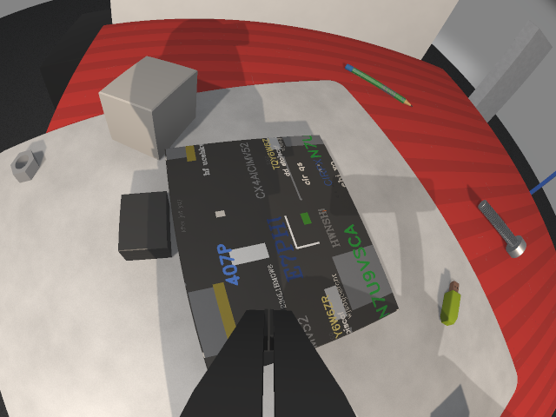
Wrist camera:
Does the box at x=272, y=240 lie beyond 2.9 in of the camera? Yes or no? Yes.
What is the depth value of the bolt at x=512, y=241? Approximately 26.1 cm.
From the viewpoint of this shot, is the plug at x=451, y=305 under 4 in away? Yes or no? No.
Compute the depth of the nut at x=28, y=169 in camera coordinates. Approximately 16.0 cm.
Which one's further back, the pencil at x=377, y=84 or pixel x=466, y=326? The pencil at x=377, y=84.
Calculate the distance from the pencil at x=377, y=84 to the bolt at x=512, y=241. Approximately 30.7 cm.
